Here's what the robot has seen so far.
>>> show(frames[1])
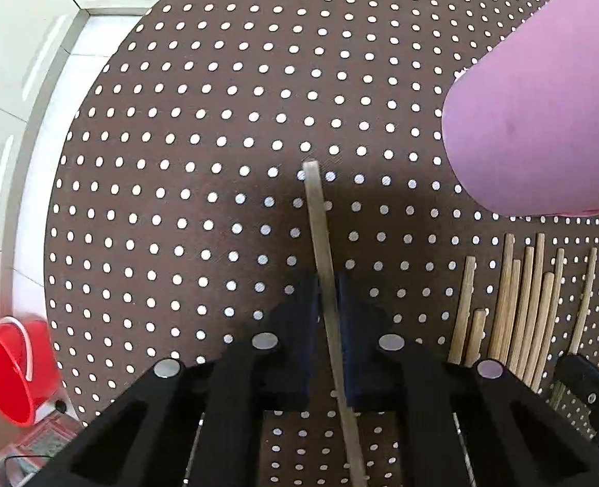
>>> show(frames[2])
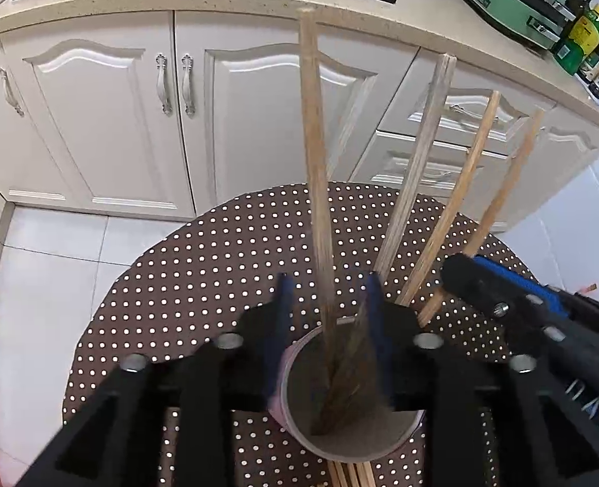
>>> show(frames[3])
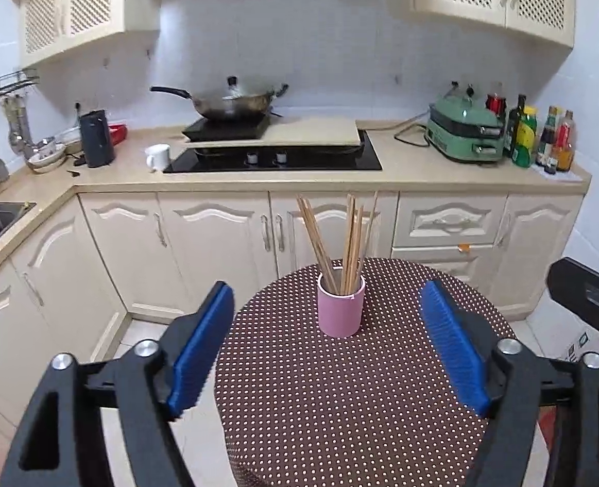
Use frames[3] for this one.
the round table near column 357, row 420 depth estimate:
42 centimeters
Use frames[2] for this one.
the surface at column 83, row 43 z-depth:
36 centimeters
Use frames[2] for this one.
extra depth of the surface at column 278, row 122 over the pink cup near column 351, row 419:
41 centimeters
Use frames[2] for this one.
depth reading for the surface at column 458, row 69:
44 centimeters
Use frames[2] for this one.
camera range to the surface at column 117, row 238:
92 centimeters
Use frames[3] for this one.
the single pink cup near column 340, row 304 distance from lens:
50 centimeters
